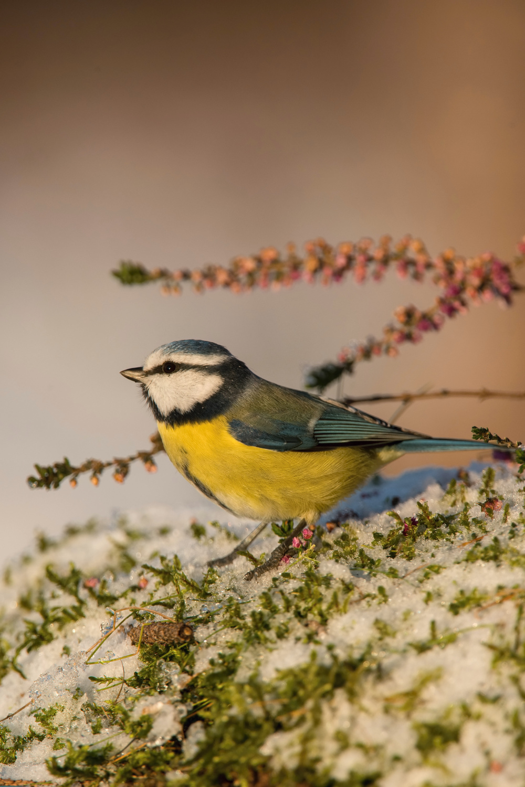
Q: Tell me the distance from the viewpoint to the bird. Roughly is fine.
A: around 22 centimeters
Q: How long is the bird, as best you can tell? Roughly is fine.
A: around 13 centimeters
